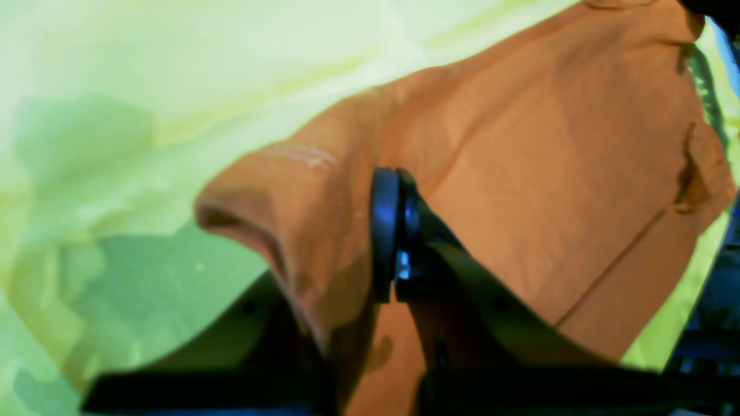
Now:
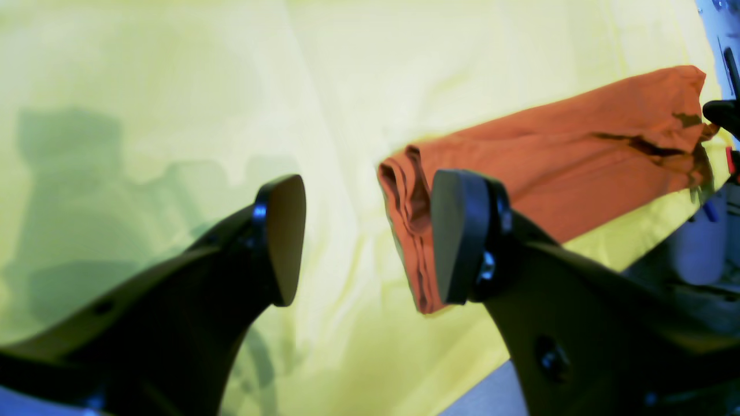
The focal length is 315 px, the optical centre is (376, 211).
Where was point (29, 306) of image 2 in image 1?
out of view
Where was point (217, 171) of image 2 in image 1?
out of view
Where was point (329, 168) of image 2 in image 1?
out of view
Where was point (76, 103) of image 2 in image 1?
out of view
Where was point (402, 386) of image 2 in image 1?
out of view
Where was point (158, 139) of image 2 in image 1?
out of view
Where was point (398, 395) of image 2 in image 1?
out of view
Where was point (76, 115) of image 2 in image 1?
out of view
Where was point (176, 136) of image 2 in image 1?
out of view
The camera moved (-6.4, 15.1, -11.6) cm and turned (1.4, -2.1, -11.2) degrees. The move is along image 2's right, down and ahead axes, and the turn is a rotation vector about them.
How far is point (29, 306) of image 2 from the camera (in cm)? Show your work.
In image 1: out of view, so can't triangulate
Depth ≈ 17.5 cm
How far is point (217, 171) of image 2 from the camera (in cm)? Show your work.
In image 1: out of view, so can't triangulate
Depth ≈ 20.9 cm
